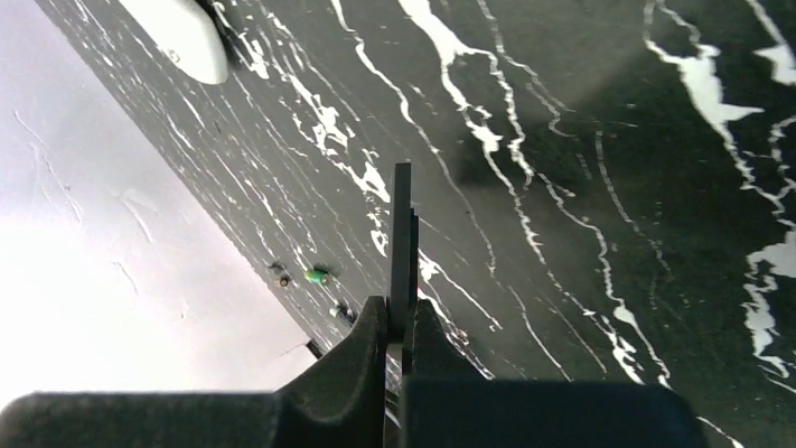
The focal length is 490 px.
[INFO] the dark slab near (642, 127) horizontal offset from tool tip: right by 54 mm
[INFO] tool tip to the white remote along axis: 157 mm
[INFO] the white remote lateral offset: left by 118 mm
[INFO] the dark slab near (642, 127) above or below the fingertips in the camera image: above
